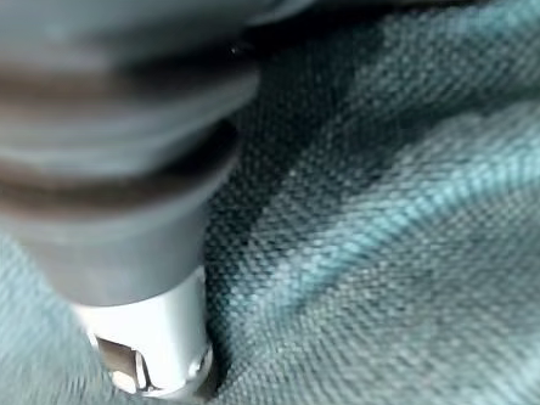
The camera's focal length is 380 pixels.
> The point at 219,145 is how far from the camera? (in meters) Roughly is fine.
~0.07 m
> the depth at the point at 145,262? (in meters) Roughly is fine.
~0.06 m
> What's the straight distance from the point at 185,86 over to the point at 125,156? (in meters) Roughly is fine.
~0.01 m
